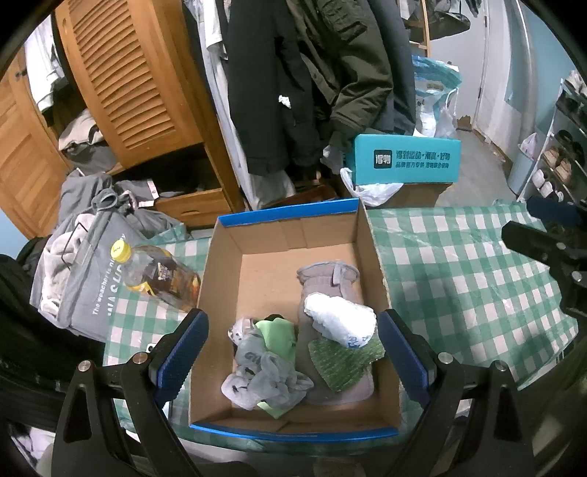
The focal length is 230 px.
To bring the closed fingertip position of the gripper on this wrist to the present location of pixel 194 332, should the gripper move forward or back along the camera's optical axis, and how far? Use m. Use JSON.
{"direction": "back", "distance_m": 0.040}

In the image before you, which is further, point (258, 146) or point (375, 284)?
point (258, 146)

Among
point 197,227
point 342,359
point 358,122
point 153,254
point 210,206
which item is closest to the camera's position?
point 342,359

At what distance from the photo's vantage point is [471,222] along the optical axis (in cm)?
38.4

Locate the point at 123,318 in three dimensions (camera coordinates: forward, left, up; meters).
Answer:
(0.376, 0.372, -0.156)

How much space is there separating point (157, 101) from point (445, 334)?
0.888 meters

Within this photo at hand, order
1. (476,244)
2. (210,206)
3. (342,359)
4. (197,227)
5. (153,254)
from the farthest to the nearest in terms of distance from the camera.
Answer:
1. (197,227)
2. (210,206)
3. (476,244)
4. (153,254)
5. (342,359)

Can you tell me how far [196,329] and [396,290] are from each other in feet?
1.063

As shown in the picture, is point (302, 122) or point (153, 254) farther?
point (302, 122)

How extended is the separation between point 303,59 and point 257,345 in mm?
631

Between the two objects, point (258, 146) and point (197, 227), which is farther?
point (197, 227)

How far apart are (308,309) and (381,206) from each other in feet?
1.571

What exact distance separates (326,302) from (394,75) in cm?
54.9

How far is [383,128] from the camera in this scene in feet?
1.662

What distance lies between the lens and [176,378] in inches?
2.69

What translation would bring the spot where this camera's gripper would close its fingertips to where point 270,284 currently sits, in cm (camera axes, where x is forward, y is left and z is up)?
(25.5, 3.6, -2.9)

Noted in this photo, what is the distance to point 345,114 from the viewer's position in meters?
0.461

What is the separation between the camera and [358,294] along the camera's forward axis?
34.3 cm

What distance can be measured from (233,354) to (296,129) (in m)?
0.537

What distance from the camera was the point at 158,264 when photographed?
11.24 inches

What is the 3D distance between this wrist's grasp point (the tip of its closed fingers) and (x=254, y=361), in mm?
169

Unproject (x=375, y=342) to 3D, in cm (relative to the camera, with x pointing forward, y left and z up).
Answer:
(23.0, -9.5, -10.9)

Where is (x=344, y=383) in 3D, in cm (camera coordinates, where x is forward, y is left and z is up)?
(24.3, -6.6, -17.3)

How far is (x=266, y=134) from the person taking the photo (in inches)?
20.45

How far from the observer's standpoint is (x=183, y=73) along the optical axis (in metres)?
0.446

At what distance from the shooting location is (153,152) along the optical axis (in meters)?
0.624

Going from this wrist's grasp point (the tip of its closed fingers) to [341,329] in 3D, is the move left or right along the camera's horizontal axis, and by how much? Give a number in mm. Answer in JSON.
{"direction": "right", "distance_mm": 56}
